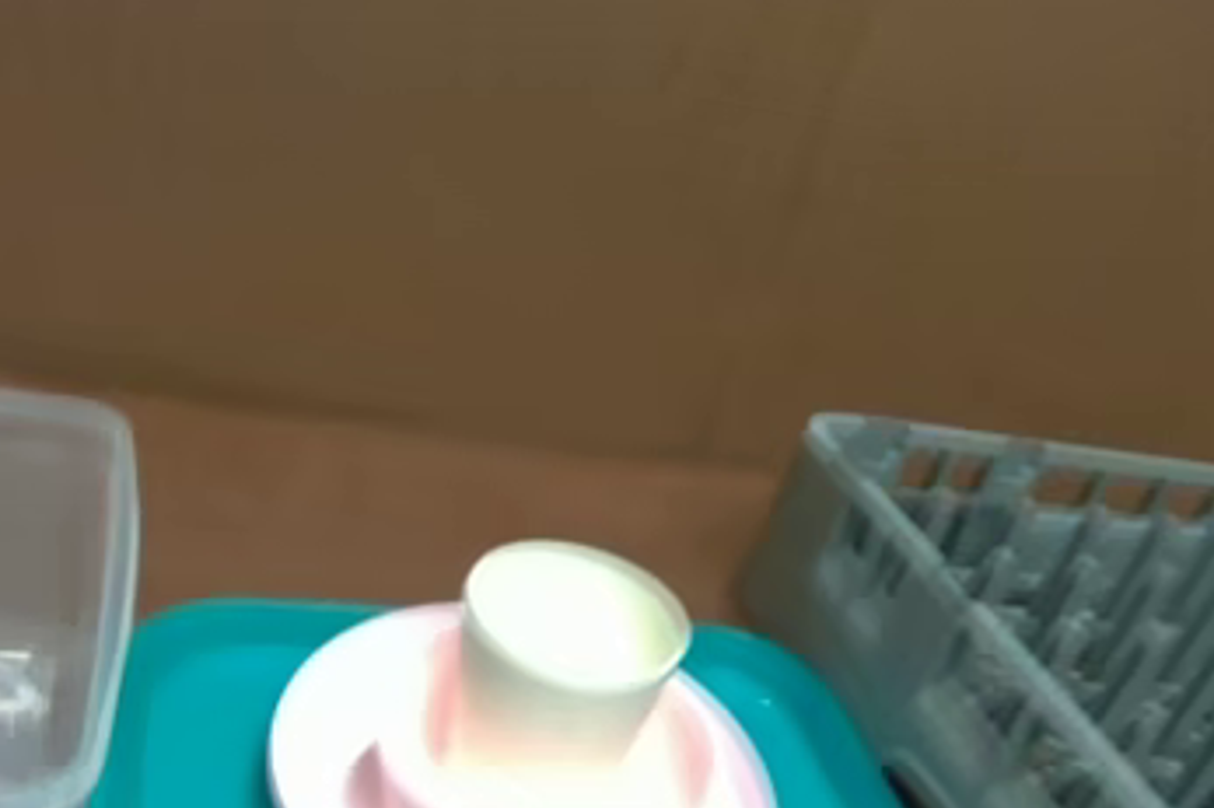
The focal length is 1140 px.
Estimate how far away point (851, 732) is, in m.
0.51
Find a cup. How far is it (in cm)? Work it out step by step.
Location: (575, 624)
Edge pixels: (464, 646), (673, 671)
Apparent size = √((673 − 464)² + (671 − 646)²) = 210 px
Physical size ≈ 6.7 cm
Depth = focal length × physical size ÷ apparent size = 1140 × 6.7 ÷ 210 = 36.4 cm
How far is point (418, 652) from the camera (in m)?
0.46
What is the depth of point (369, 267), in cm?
61.4
